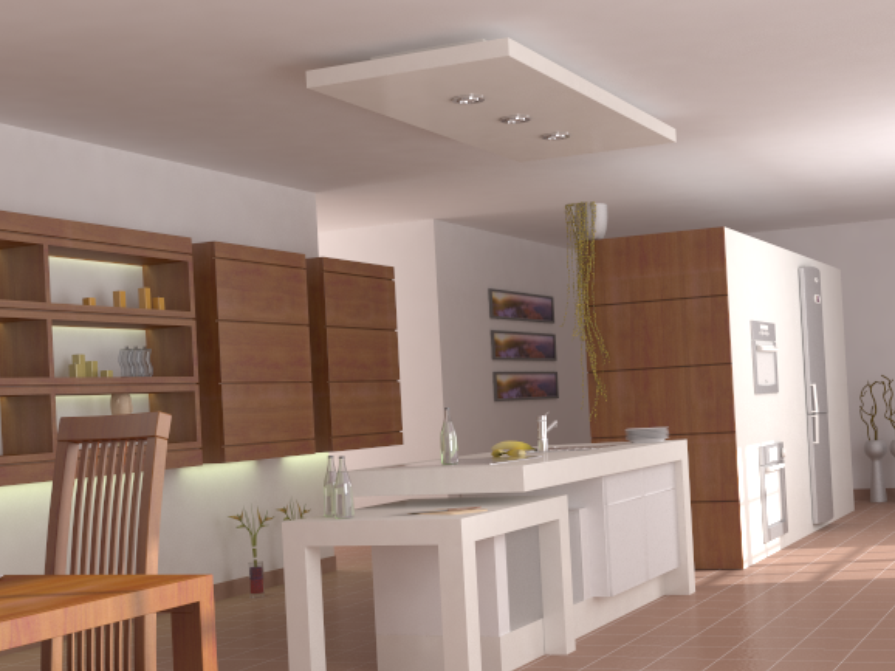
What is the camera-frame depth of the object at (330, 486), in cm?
522.0
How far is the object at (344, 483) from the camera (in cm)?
508.9
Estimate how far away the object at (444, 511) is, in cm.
510.5
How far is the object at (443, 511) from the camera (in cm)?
509.9
